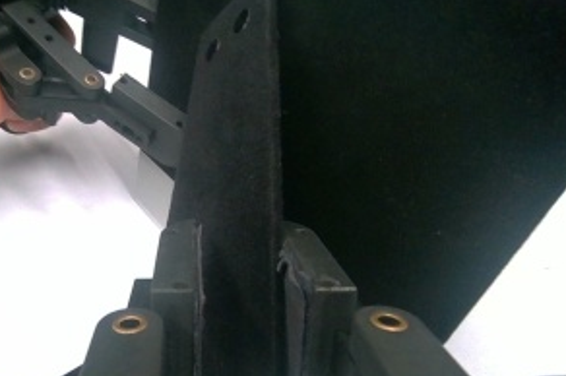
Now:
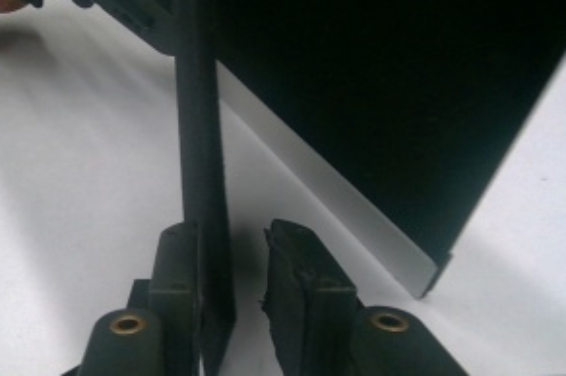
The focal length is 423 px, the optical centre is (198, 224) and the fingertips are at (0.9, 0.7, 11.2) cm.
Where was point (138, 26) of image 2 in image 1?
[139, 137]
